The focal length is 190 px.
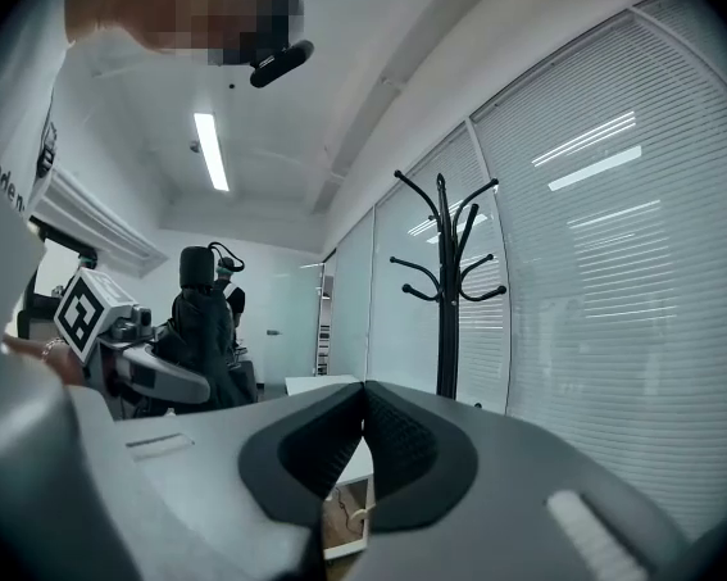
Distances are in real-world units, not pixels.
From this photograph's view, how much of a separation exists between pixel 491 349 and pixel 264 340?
3.194 meters

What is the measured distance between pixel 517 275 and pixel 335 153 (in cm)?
262.0

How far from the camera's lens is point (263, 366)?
2899mm

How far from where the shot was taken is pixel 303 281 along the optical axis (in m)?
3.430

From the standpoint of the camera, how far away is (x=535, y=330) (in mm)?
568

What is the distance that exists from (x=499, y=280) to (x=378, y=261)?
1044 mm

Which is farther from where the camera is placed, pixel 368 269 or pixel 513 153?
pixel 368 269

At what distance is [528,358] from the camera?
57.0 centimetres

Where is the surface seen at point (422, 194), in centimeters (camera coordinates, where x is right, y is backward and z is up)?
(17.3, -52.3, 28.5)

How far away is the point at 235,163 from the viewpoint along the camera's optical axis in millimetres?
2346

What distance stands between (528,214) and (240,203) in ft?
13.689

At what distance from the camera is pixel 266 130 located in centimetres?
191.0

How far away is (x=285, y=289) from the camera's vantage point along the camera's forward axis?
3264mm

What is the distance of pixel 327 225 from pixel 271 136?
1824mm

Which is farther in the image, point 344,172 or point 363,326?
point 344,172

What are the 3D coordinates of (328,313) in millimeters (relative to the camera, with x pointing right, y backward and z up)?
(-635, -3503, -423)

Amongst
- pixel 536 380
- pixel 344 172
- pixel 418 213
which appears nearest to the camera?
pixel 536 380

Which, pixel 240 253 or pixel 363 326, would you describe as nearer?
pixel 363 326

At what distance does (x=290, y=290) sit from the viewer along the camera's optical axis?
3.301 meters

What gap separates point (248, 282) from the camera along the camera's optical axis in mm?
3021

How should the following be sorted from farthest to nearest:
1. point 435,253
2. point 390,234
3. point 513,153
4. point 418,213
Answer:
point 390,234 > point 418,213 > point 435,253 > point 513,153

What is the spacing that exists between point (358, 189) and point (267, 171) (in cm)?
162.0

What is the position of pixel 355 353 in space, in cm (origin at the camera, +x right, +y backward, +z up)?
(-7.5, -179.1, -59.8)
